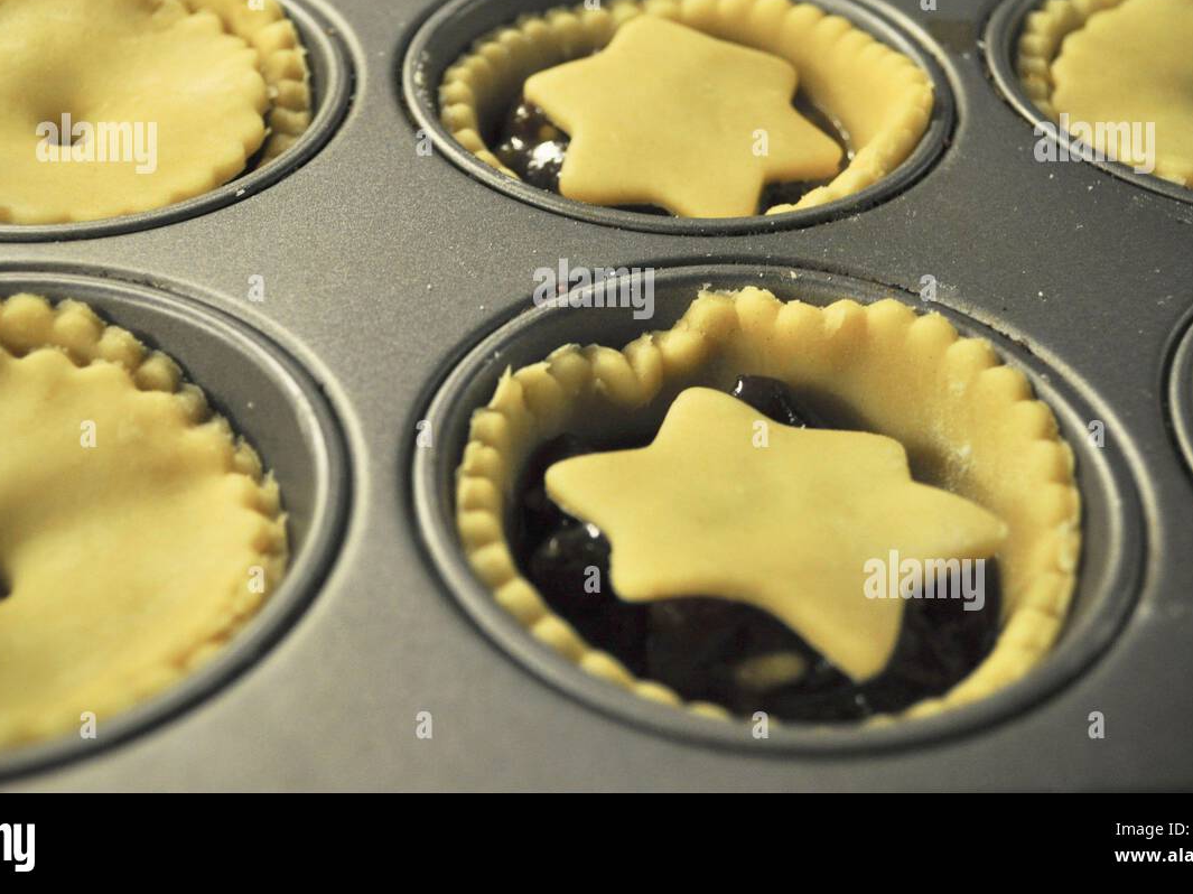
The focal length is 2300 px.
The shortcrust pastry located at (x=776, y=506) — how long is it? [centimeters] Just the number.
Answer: 6.3
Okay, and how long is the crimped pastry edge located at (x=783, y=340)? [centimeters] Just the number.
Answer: 6.3
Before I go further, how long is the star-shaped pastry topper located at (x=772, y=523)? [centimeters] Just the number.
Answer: 4.5
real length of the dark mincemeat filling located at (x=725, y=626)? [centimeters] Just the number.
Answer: 4.6
